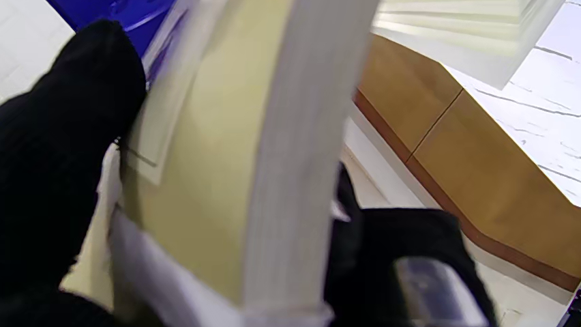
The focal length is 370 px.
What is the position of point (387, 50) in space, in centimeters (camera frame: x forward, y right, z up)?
(70.5, 17.2, 20.6)

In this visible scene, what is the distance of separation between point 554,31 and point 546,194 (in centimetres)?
46.3

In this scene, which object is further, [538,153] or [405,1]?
[538,153]

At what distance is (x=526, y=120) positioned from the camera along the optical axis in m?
0.496

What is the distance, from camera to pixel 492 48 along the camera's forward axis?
16.8cm

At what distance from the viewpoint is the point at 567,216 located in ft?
2.398

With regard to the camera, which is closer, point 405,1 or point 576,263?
point 405,1

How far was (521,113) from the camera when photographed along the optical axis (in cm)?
49.1

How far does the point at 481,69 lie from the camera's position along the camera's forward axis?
181mm

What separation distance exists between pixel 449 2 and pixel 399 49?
588mm

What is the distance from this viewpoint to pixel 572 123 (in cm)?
45.9

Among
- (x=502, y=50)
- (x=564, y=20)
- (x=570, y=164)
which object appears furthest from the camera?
(x=570, y=164)

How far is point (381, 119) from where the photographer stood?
693 millimetres

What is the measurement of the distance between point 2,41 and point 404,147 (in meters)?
0.666

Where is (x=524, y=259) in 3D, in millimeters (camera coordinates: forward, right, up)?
(748, 413, -171)

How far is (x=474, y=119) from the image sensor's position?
2.541 ft

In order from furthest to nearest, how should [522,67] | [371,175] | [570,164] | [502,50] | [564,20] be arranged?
[371,175], [570,164], [522,67], [564,20], [502,50]

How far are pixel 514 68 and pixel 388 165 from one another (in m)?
0.526

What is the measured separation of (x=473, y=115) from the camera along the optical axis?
773 millimetres

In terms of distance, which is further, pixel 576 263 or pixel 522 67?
pixel 576 263

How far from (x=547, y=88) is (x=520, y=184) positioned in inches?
15.35

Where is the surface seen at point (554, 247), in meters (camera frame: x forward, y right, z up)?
(0.730, 0.451, -0.144)

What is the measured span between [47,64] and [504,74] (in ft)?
1.728
